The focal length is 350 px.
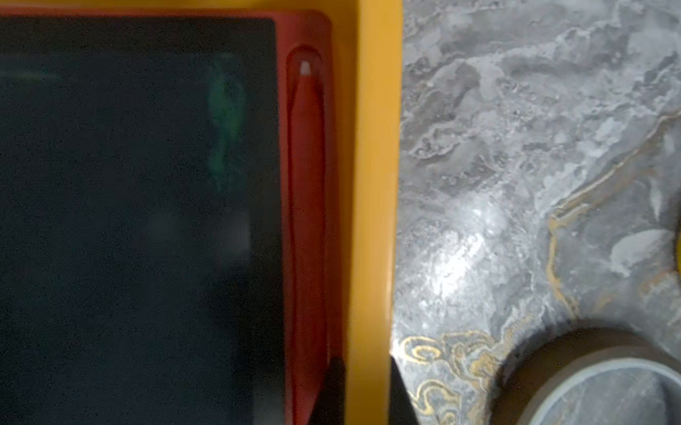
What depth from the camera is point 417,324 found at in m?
0.139

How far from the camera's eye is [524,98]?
12.8cm

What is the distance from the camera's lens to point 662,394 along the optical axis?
14.5 cm

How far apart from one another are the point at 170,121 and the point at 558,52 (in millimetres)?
139

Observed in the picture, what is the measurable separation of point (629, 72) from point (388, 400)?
15.0 cm

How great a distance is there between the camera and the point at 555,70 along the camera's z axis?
0.418 ft

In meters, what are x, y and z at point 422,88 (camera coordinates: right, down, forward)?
(0.031, -0.044, 0.128)

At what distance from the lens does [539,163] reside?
0.132m

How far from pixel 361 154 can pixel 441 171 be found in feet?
0.261

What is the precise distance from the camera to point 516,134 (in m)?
0.130

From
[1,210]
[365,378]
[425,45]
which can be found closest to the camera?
[365,378]

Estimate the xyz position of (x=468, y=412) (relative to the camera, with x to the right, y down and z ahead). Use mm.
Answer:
(52, 75, 144)

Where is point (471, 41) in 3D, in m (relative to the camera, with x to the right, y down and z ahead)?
(0.051, -0.061, 0.126)

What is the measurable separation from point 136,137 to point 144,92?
0.45 inches

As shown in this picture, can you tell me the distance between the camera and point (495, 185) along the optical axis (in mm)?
132

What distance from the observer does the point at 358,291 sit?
65 millimetres

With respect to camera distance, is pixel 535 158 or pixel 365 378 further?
pixel 535 158

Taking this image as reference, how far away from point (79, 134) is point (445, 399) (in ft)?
0.490

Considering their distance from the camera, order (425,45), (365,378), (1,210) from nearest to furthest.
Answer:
(365,378)
(1,210)
(425,45)

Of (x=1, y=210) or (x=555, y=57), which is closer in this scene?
(x=1, y=210)

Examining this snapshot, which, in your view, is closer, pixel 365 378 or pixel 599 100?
pixel 365 378

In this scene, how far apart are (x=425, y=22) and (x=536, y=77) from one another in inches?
1.89

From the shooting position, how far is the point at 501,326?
0.458 ft
